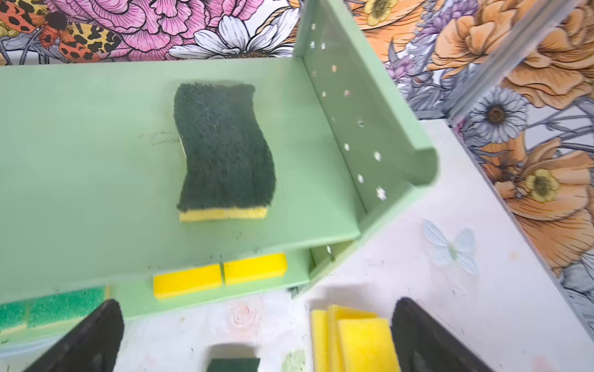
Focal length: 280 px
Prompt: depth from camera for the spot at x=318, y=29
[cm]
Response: Roughly 26.2 cm.

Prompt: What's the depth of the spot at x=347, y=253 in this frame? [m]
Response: Roughly 0.262 m.

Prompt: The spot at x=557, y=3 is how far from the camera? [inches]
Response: Roughly 21.7 in.

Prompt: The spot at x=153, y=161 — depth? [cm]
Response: Roughly 20.7 cm.

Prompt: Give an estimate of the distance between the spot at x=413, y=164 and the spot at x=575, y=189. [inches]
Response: Roughly 24.6 in.

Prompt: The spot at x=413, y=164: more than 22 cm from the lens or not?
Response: Nope.

